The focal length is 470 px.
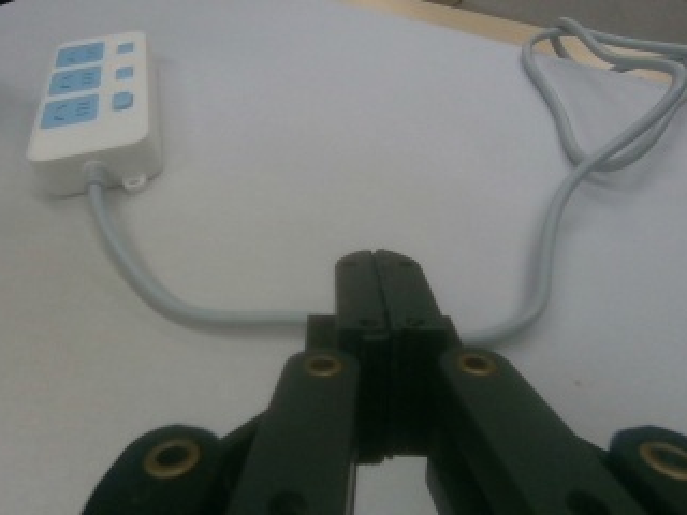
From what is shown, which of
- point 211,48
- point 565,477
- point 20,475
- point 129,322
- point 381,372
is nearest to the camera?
point 565,477

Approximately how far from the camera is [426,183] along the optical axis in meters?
0.28

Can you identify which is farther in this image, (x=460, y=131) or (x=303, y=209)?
(x=460, y=131)

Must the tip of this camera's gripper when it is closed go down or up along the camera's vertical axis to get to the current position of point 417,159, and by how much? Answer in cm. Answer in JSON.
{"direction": "up", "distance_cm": 6.9}

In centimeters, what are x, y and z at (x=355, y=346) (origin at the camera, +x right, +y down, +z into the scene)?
(0.2, 1.6, 8.2)

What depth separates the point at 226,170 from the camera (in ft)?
0.97

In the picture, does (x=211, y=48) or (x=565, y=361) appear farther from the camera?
(x=211, y=48)

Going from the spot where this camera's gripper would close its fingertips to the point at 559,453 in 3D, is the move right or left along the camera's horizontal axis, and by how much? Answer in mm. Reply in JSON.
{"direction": "right", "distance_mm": 19}

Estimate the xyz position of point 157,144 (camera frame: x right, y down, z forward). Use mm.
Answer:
(-118, -72, 292)

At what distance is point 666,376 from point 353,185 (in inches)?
7.15

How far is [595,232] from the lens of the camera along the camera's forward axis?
25.5cm

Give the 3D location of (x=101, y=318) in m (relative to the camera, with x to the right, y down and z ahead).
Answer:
(-0.118, 0.030, 0.223)

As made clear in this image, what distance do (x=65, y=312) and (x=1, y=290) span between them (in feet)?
0.14

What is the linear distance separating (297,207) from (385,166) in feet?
0.21

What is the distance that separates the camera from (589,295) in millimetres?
228

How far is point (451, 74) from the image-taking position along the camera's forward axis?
0.37m

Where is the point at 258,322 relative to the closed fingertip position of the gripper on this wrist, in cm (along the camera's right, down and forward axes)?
(-4.6, 2.4, 10.5)

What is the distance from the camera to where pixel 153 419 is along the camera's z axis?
190mm

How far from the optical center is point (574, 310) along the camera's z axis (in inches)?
8.75

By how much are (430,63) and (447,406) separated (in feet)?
1.20

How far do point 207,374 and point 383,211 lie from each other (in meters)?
0.13

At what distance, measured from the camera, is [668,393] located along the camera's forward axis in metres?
0.20

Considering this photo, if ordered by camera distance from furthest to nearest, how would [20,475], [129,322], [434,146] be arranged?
[434,146], [129,322], [20,475]

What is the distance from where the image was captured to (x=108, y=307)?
22.7 centimetres

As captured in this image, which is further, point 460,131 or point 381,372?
point 460,131

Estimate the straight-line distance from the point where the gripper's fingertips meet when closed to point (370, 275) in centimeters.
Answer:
0.4

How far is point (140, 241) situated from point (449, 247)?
0.17 m
